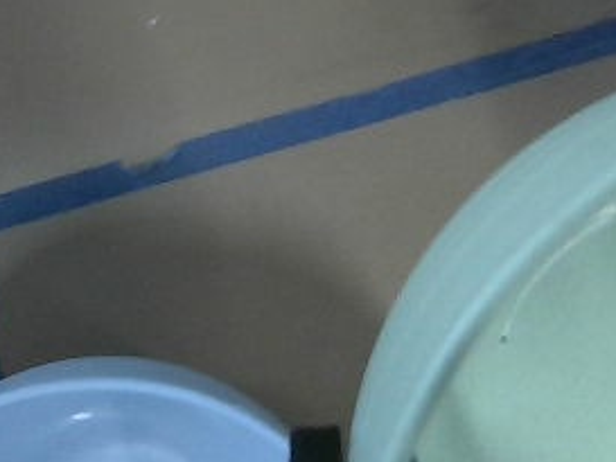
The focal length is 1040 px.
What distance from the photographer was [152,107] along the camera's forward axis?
0.28m

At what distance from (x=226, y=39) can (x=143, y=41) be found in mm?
22

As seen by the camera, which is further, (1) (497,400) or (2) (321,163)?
(2) (321,163)

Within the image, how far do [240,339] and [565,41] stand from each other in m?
0.12

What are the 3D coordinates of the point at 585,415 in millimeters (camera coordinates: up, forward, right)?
(-31, 182, 47)

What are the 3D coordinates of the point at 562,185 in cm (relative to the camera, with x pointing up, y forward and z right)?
(0.6, 14.7, 3.6)

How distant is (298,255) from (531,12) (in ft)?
0.31

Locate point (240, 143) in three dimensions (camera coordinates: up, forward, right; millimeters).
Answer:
(24, 287, -19)

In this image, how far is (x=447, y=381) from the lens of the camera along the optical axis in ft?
0.45

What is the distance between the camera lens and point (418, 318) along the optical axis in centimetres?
15.3

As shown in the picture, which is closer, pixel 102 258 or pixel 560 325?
pixel 560 325

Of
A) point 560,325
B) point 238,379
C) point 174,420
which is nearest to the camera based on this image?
point 560,325

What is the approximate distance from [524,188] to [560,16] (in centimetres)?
14.4

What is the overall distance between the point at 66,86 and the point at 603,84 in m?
0.15

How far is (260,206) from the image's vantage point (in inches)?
11.54

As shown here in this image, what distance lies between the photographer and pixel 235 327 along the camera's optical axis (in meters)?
0.30

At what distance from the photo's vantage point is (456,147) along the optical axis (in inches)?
11.60

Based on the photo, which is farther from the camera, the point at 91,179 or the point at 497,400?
the point at 91,179

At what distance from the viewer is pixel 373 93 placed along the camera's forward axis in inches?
11.31

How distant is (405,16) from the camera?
282 mm

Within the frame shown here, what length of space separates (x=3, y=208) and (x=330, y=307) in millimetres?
96

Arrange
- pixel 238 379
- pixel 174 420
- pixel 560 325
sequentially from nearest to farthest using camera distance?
pixel 560 325
pixel 174 420
pixel 238 379

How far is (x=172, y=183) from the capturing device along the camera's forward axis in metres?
0.29
